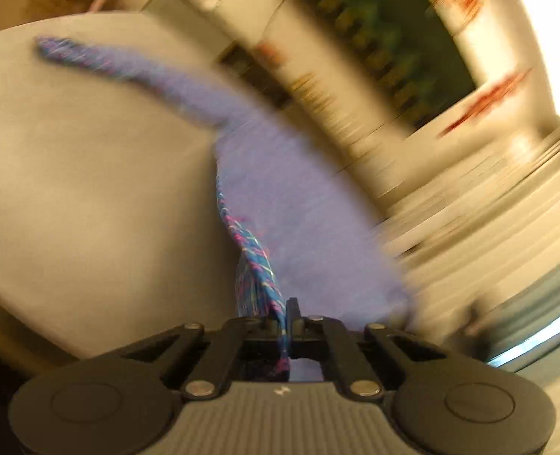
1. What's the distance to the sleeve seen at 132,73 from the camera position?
Estimated at 0.30 metres.
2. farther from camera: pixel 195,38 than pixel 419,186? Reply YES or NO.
NO
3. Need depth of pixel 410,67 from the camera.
I'd estimate 1.51 metres.
